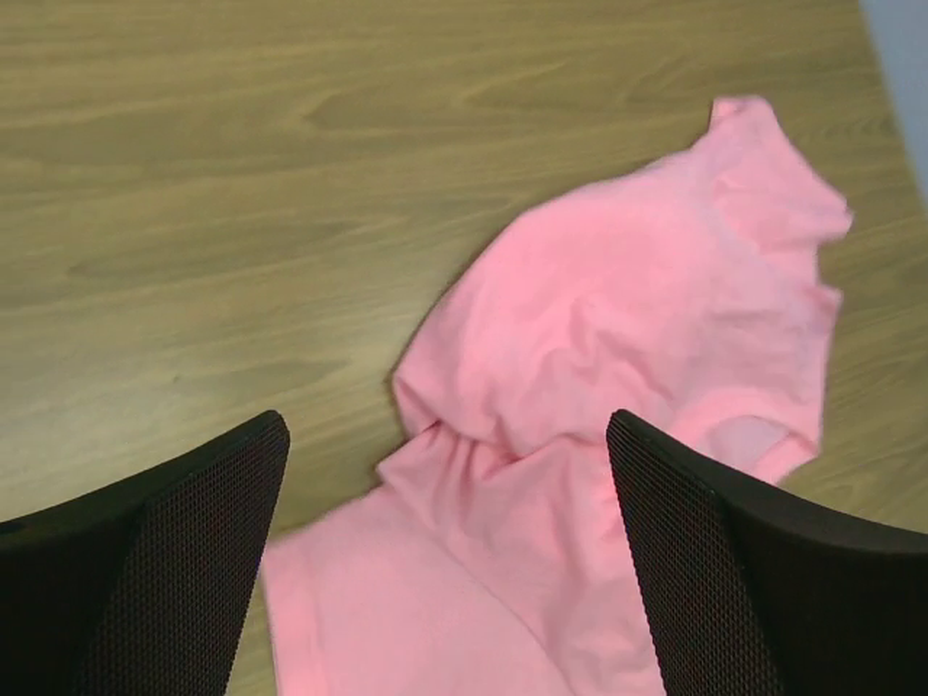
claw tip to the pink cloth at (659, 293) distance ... 12.0 in
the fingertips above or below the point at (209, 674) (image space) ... above
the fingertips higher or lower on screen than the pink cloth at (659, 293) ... lower
